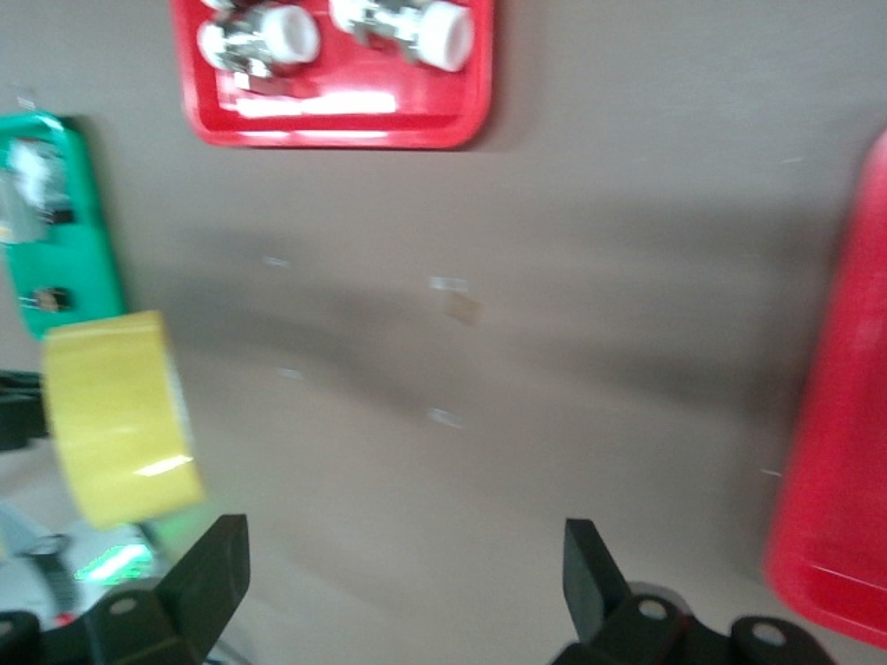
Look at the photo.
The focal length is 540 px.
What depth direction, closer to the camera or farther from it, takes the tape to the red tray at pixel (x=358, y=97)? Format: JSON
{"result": "farther"}
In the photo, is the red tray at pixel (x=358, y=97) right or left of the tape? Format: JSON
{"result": "right"}
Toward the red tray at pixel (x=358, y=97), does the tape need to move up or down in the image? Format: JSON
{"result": "up"}
